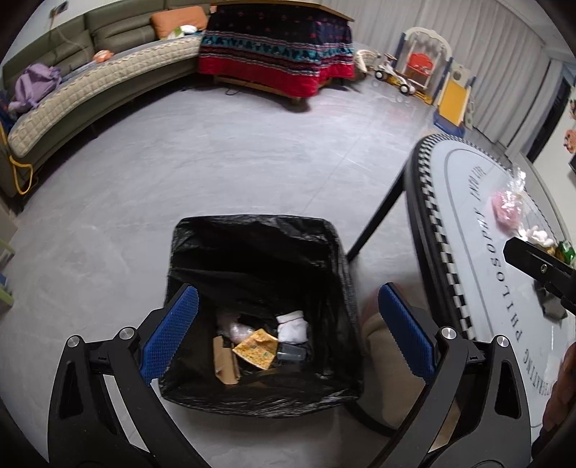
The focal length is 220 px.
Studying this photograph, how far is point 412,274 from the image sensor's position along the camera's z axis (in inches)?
26.03

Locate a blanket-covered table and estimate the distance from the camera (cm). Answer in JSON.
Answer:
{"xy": [277, 47], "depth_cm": 93.8}

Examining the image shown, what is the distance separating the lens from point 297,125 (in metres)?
1.084

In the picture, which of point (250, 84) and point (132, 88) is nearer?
point (132, 88)

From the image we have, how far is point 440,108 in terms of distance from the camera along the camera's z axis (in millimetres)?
1831

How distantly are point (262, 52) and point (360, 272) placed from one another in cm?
128.2

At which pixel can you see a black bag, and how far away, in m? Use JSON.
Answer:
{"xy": [252, 230], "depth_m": 0.416}

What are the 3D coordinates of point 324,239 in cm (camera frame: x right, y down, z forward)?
(6.9, 2.0, 44.6)

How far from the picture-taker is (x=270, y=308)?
0.507 m

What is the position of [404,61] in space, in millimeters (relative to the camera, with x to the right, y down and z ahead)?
(1588, -2318, 2106)

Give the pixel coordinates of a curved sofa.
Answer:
[90,93]

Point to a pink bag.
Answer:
(507, 211)

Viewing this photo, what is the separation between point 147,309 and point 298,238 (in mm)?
444

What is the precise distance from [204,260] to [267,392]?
0.282 meters

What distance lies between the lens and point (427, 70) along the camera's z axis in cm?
195.9

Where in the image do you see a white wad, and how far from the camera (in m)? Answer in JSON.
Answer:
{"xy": [293, 325], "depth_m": 0.495}

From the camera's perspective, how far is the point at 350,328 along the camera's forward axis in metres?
0.335

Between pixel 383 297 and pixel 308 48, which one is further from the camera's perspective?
pixel 308 48

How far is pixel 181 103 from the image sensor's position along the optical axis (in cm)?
112.4

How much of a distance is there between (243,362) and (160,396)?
24.6 centimetres

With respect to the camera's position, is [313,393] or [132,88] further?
[132,88]

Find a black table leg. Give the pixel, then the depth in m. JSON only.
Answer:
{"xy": [378, 215], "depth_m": 0.474}

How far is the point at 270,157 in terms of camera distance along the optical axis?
0.888 meters
